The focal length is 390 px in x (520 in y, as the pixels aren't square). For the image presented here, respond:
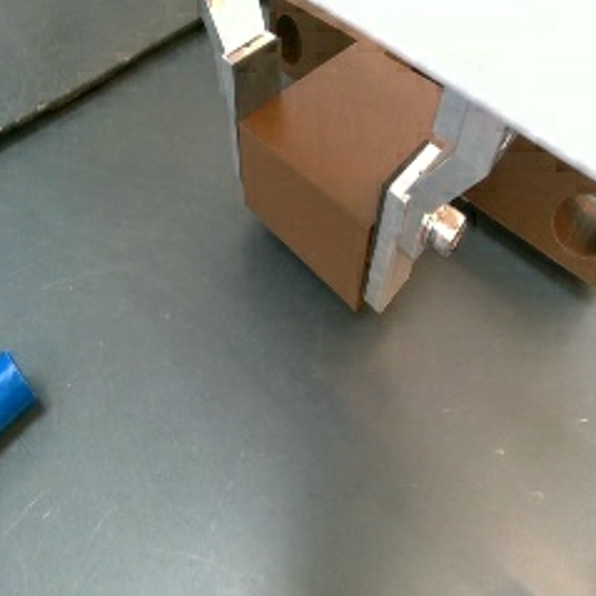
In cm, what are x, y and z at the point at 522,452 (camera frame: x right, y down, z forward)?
(6.9, 3.6, 12.1)

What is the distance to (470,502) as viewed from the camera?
113 millimetres

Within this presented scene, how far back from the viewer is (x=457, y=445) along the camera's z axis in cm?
12.2

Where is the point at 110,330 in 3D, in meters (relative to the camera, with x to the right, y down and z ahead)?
(-0.068, 0.009, 0.141)

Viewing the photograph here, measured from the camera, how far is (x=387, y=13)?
0.238 ft

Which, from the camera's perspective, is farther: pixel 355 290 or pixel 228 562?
pixel 355 290

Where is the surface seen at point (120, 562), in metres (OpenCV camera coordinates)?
(-0.048, 0.054, 0.104)

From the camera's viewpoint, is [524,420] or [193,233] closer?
[524,420]

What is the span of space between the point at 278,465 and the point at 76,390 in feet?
0.233

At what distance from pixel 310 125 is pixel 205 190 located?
5.7 centimetres

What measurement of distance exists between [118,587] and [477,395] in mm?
116

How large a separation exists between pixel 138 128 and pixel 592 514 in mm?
224

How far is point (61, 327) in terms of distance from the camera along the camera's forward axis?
14.1cm

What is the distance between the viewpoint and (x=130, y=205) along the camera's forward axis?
17.5 cm

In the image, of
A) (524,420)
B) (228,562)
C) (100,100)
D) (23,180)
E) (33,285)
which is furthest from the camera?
(100,100)

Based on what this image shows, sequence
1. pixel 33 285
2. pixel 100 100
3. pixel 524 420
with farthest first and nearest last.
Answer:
pixel 100 100 > pixel 33 285 > pixel 524 420

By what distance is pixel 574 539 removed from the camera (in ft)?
0.358

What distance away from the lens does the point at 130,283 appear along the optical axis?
15.2 centimetres

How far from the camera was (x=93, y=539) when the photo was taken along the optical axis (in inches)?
4.19

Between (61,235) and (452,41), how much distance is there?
16.2cm

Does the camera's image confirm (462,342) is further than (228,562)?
Yes

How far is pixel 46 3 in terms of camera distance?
0.202m

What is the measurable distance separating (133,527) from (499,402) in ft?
0.384
